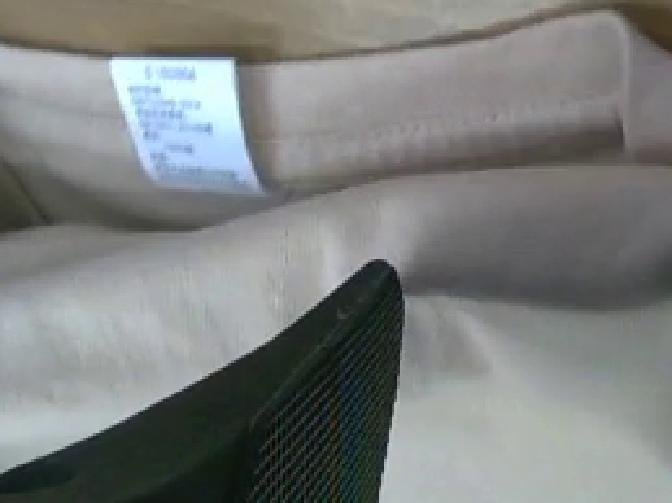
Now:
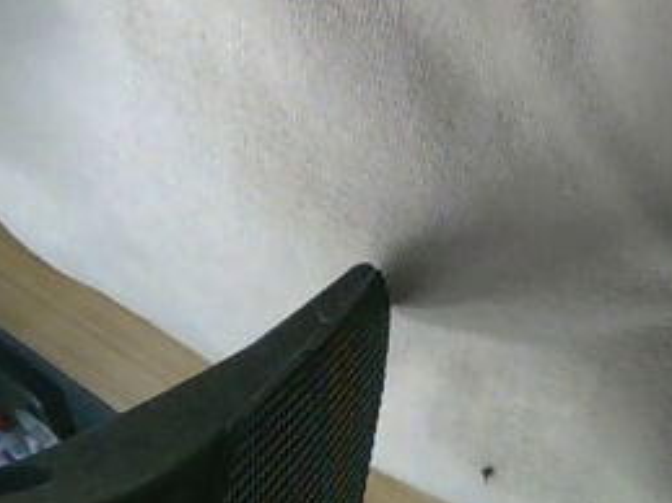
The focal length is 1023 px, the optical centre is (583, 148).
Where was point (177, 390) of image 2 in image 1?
on the gripper
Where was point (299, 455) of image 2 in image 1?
on the gripper
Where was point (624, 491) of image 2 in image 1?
out of view
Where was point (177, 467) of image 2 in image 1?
on the gripper
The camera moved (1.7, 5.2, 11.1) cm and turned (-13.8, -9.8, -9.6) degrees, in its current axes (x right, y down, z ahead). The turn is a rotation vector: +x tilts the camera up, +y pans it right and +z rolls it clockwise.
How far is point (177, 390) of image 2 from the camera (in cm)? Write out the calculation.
In image 1: it moves with the camera, so can't triangulate
Depth ≈ 9.8 cm
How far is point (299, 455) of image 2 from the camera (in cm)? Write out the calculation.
In image 1: it moves with the camera, so can't triangulate
Depth ≈ 10.2 cm
